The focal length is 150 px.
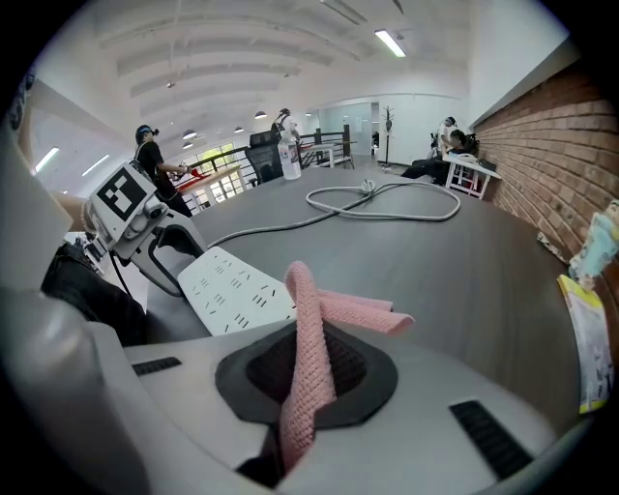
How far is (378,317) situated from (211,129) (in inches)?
232.40

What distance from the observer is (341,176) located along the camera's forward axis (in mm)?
547

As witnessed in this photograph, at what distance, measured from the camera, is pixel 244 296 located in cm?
14.1

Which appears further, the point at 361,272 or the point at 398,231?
the point at 398,231

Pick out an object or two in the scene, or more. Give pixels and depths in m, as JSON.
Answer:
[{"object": "cloth", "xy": [312, 348], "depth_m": 0.069}, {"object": "strip", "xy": [237, 288], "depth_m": 0.150}]

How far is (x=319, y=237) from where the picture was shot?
25.3cm

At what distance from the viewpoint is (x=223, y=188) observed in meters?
2.778

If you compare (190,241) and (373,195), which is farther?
(373,195)

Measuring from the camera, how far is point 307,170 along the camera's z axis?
711 mm

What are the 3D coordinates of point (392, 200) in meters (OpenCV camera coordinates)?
(0.206, -0.115, 0.336)

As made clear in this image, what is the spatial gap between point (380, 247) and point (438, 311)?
4.74 inches

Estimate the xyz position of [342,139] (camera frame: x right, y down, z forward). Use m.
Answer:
(1.073, -3.637, 4.303)

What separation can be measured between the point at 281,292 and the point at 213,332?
8.6 centimetres

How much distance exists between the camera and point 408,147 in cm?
342.8

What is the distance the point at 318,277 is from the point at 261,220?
221 millimetres

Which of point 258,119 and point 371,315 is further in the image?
point 258,119

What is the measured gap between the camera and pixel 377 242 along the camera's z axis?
0.223m

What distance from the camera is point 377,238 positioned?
23.1 cm
